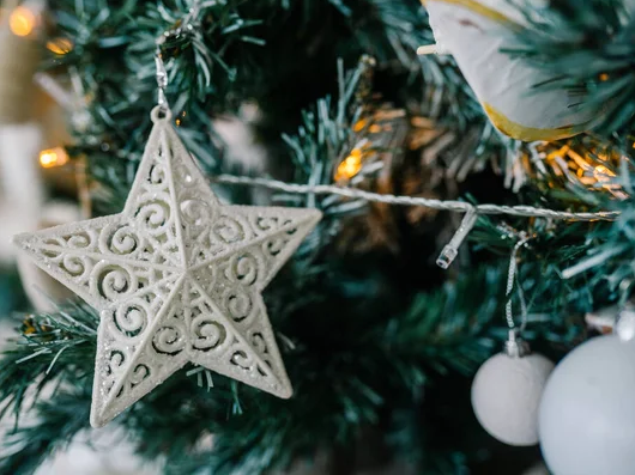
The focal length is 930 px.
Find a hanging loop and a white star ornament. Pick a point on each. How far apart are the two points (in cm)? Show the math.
Hanging loop: at (161, 80), depth ≈ 32.8 cm
White star ornament: at (175, 279), depth ≈ 31.4 cm
Offset across the image ≈ 7.0 cm
Depth offset = 32.8 − 31.4 = 1.4 cm
Distance = √(offset across the image² + depth offset²) = √(7.0² + 1.4²) = 7.1 cm
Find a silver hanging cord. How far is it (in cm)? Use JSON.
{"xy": [513, 279], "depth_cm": 32.1}
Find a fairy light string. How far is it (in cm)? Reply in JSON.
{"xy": [412, 200], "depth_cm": 33.1}
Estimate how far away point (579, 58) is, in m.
0.253
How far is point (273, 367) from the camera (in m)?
0.326
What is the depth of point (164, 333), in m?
0.313
